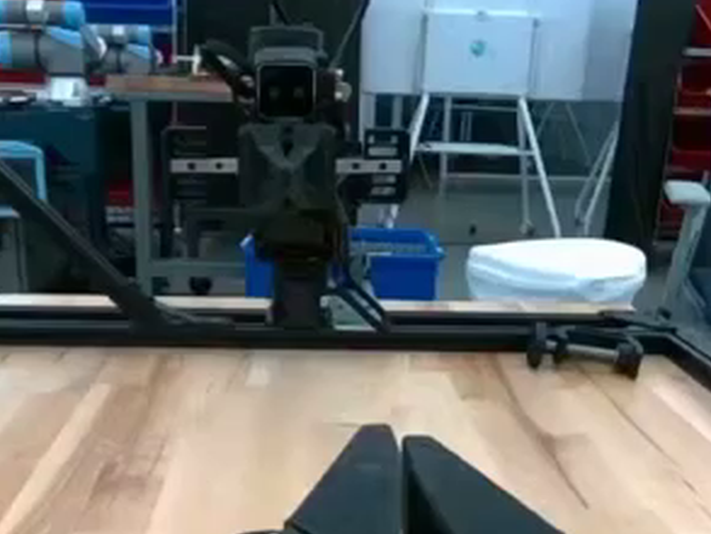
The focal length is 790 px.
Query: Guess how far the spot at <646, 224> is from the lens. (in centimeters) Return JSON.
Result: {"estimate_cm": 429.7}
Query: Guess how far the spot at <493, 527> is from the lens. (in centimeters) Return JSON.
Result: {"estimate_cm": 7.5}
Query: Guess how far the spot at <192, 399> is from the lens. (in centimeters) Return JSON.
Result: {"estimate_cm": 63.0}
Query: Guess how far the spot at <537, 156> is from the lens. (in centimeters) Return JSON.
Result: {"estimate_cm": 523.0}
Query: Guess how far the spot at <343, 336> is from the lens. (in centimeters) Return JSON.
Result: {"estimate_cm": 75.8}
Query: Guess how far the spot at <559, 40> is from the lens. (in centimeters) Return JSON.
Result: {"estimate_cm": 484.8}
